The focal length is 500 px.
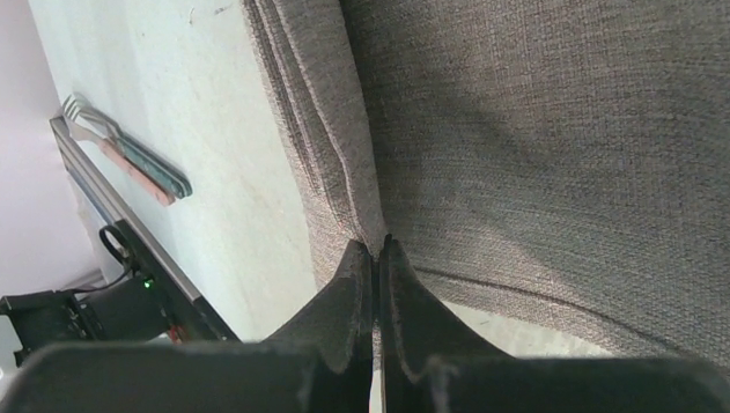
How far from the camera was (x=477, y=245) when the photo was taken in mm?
149

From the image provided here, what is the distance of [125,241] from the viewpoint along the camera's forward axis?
52.2 cm

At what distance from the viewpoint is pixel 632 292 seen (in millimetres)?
116

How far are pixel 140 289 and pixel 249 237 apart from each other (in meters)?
0.239

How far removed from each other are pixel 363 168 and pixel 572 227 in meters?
0.058

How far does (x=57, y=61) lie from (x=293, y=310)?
387 mm

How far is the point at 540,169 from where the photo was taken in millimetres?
121

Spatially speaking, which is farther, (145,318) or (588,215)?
(145,318)

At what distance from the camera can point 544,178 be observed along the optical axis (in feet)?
0.398

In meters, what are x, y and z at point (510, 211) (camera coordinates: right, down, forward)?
(0.040, 0.001, 0.134)

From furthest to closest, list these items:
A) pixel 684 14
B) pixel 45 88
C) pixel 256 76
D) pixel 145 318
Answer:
pixel 45 88 > pixel 145 318 > pixel 256 76 > pixel 684 14

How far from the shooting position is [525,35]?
0.111 metres

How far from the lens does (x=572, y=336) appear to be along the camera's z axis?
0.137 meters

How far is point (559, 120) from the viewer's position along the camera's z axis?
0.112m

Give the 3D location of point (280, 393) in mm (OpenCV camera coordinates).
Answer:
(-5, 12, 32)

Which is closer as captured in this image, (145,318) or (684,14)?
(684,14)

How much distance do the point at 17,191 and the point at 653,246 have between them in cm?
76.0

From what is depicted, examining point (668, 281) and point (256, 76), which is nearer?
point (668, 281)

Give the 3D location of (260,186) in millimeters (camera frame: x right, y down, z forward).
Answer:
(-54, -10, 260)

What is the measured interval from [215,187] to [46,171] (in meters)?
0.496

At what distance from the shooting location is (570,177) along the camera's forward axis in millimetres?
116

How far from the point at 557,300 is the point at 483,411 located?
113mm

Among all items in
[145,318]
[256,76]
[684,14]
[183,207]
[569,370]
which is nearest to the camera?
[569,370]
